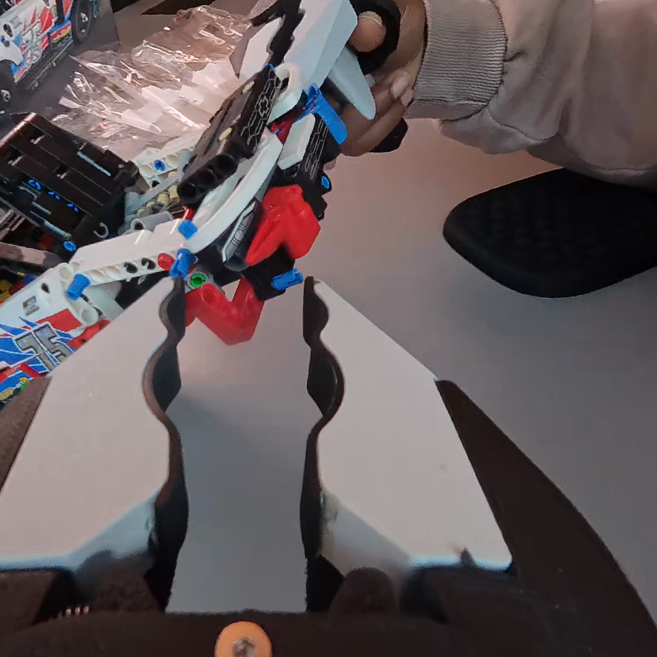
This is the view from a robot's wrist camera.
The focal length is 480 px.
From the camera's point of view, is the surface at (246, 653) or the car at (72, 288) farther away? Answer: the car at (72, 288)
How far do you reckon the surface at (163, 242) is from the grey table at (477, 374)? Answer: Roughly 0.235 m.
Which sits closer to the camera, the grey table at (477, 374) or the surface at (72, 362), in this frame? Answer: The surface at (72, 362) is nearer the lens.
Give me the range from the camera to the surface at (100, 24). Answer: I'd estimate 0.583 m.
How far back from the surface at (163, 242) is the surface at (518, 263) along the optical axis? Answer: Around 0.232 m, I think.
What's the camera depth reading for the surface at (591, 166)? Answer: 0.412 m.
